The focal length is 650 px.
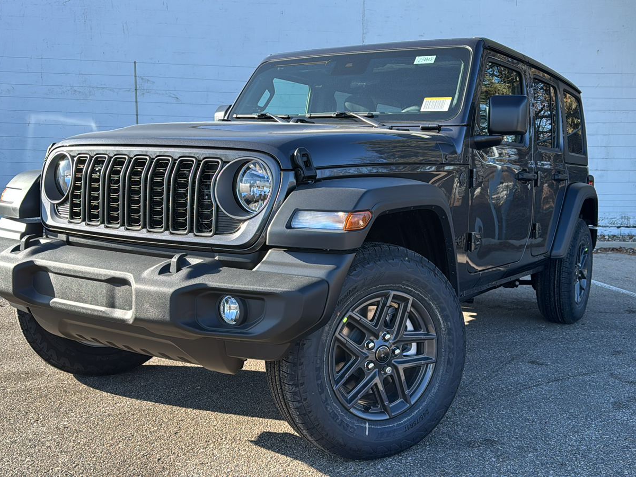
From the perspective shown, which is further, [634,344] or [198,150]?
[634,344]

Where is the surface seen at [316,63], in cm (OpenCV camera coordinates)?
(-1, -110, 411)

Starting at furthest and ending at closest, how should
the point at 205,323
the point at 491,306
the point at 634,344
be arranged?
1. the point at 491,306
2. the point at 634,344
3. the point at 205,323

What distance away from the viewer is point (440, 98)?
11.8ft

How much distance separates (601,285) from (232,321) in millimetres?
6105

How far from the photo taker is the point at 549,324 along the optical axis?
5.32m

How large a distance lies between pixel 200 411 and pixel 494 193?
2.00 meters

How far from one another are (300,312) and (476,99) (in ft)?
6.36

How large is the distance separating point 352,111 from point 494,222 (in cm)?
104

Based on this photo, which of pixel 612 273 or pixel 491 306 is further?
pixel 612 273

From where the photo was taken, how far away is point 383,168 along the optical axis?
2.82 metres

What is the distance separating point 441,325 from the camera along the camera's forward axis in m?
2.86

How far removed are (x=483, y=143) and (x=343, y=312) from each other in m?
1.51

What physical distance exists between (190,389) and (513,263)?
6.95 ft

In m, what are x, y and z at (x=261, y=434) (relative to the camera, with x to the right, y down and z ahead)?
(-0.25, 0.88, 2.92)

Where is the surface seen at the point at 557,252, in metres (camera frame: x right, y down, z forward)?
(1.74, 0.10, 4.72)

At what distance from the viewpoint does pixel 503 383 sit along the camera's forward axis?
3.70 metres

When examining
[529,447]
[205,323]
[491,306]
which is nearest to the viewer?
[205,323]

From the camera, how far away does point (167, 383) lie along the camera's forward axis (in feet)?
11.8

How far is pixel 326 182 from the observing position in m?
2.56

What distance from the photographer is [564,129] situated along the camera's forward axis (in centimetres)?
509

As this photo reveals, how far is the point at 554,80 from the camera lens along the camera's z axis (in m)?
5.03

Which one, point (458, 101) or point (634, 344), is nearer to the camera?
point (458, 101)
